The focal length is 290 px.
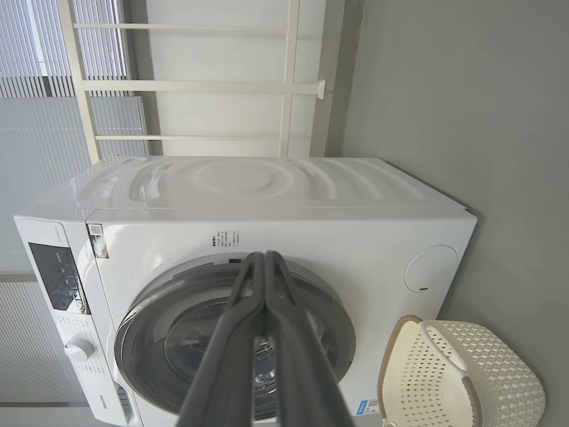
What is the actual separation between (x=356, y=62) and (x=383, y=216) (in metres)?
0.645

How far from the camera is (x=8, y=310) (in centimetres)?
119.8

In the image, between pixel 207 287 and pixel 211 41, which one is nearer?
pixel 207 287

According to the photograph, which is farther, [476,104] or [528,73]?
[476,104]

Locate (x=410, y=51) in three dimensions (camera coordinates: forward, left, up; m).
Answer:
(0.688, -0.289, 0.374)

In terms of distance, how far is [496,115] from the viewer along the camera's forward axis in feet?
1.592

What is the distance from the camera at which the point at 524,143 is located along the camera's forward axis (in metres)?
0.441

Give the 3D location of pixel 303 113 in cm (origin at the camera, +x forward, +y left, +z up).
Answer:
(105.2, -6.8, 36.0)

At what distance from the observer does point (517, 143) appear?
45.1cm

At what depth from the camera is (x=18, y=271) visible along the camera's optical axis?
3.782ft

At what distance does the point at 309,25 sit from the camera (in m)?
0.968

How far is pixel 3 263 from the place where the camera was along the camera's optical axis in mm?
1127

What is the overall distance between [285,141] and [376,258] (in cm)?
63.6

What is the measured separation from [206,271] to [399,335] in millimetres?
397

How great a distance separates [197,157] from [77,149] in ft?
2.134

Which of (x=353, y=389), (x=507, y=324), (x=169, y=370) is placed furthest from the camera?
(x=353, y=389)

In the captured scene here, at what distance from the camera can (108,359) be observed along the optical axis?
54.3cm

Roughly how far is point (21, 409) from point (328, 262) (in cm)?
207.1

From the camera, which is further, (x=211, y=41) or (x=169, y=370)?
(x=211, y=41)

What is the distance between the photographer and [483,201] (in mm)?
519

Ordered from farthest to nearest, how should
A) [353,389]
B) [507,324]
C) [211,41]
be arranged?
[211,41], [353,389], [507,324]

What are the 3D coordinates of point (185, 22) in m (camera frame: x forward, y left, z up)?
(0.895, 0.319, 0.618)

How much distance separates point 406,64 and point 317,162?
30.8 cm
